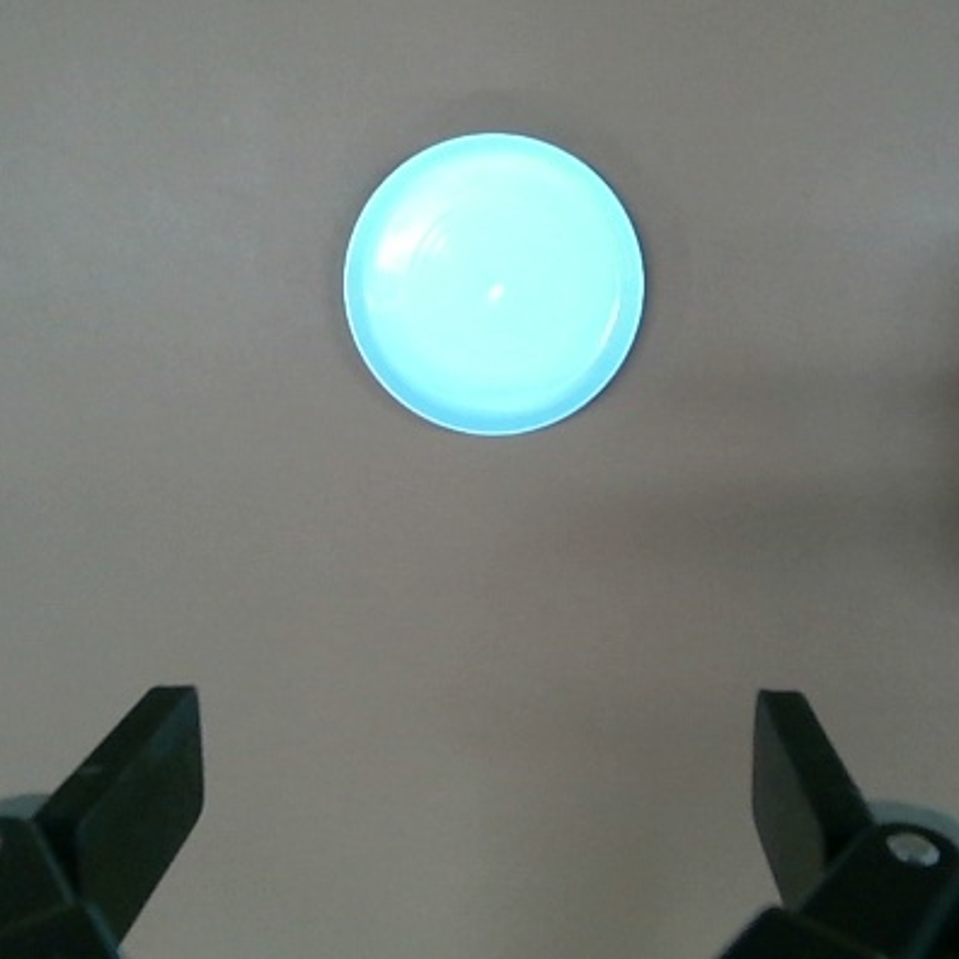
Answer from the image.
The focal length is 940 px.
[request] distance from fingertips to the blue plate at pixel (492, 262) in m?
[reply] 0.448 m.
